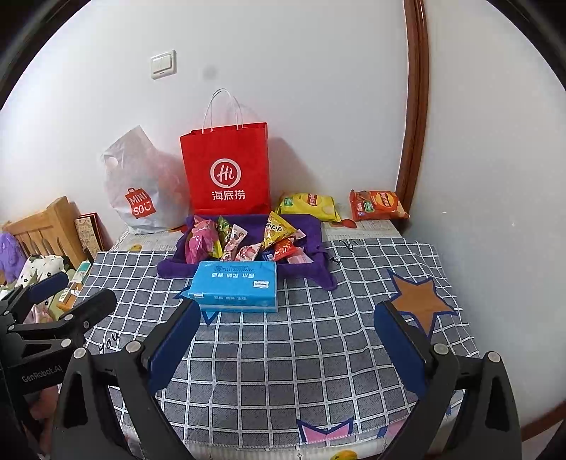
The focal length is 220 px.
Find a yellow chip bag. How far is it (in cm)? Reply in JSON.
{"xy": [321, 206], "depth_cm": 63.7}
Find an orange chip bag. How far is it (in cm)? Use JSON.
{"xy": [368, 205], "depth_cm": 64.9}
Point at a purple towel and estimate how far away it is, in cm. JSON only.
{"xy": [173, 267], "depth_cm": 42.3}
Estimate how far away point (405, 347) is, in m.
0.074
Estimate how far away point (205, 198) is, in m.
0.583
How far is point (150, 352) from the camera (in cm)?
6.2
